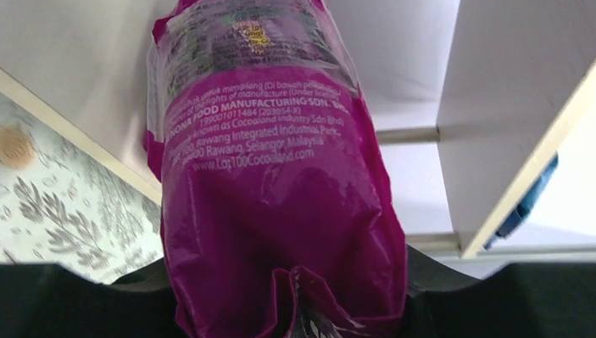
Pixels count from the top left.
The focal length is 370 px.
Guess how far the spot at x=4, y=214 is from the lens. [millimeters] Approximately 233 millimeters.
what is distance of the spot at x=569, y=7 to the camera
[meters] Close to 0.173 meters.
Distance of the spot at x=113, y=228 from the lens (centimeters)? Close to 32.9 centimeters.
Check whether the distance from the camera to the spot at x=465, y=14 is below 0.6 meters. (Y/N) Y
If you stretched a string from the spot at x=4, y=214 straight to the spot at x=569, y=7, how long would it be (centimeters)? Looks like 34.3 centimeters.
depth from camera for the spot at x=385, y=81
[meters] I'd estimate 0.520 meters.
